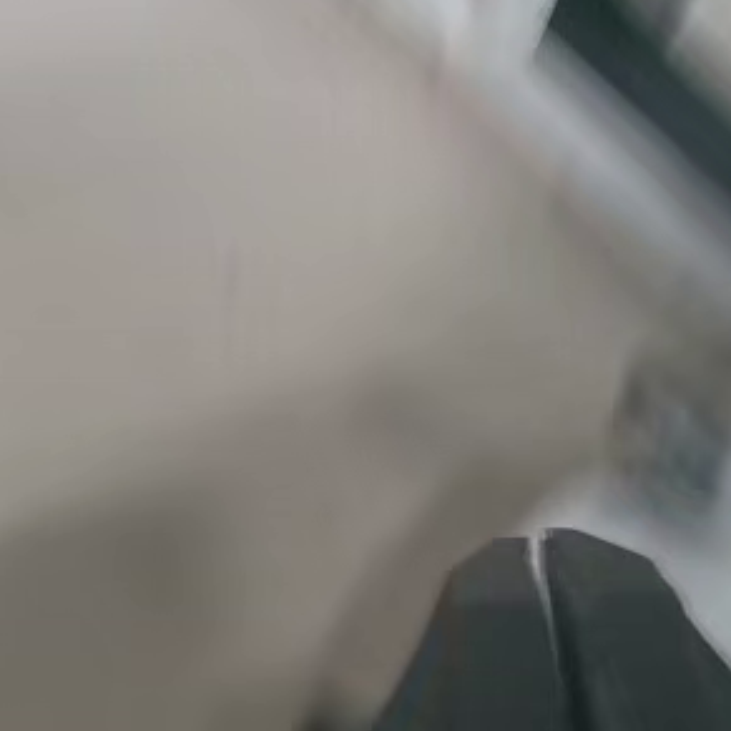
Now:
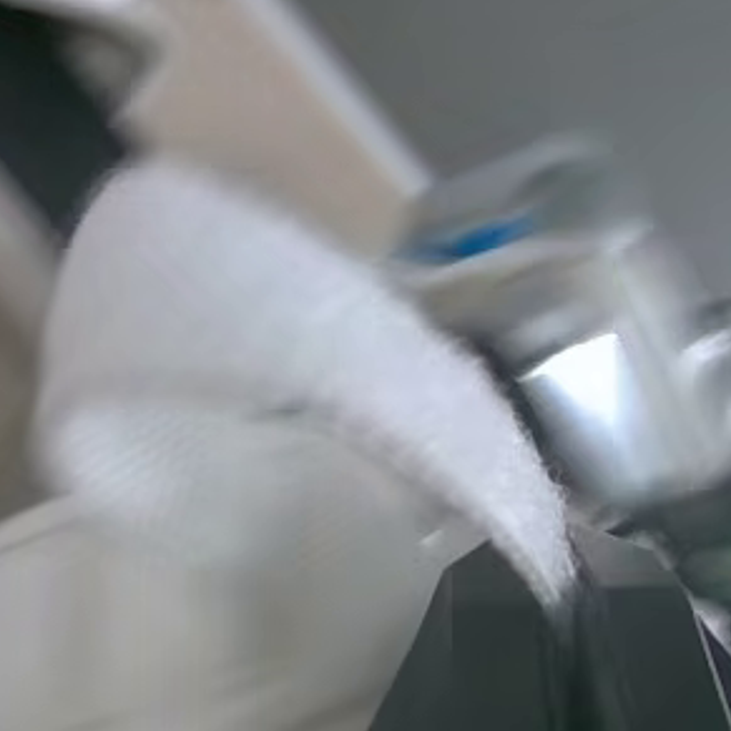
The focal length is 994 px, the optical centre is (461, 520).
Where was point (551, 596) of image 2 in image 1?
moved
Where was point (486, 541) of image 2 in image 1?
moved
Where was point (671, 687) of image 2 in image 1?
on the gripper
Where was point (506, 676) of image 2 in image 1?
on the gripper
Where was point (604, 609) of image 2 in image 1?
on the gripper
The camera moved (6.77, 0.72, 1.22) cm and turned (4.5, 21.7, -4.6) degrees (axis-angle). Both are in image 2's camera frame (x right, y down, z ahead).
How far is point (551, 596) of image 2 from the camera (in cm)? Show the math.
In image 1: it moved, so can't triangulate
Depth ≈ 7.6 cm
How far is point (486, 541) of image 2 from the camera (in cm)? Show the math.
In image 1: it moved, so can't triangulate
Depth ≈ 8.0 cm
